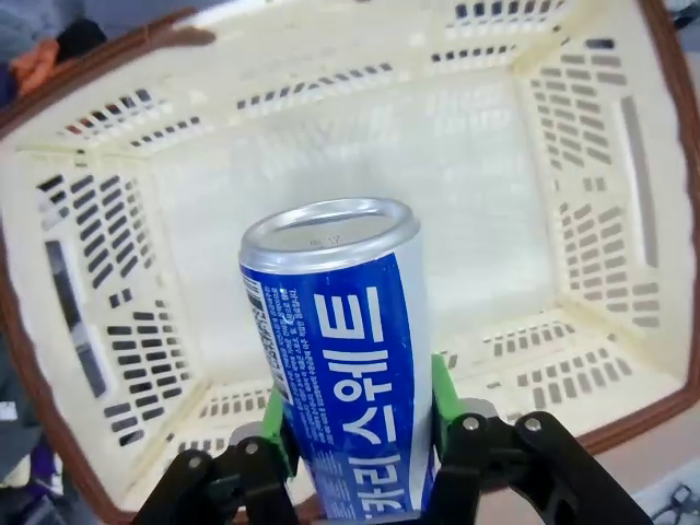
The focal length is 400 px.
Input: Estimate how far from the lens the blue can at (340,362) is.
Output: 0.104 metres
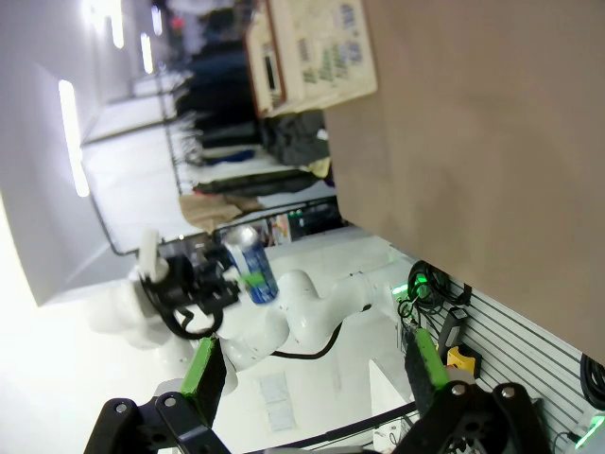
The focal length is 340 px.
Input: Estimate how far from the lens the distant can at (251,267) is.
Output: 0.506 metres
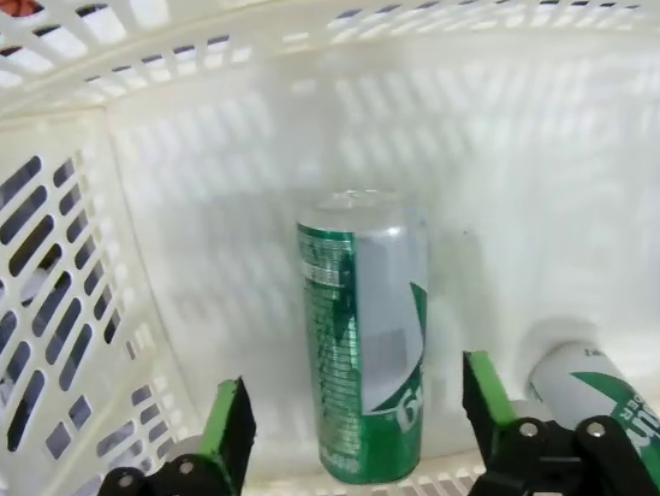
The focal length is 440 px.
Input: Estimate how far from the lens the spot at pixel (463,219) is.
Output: 0.198 metres
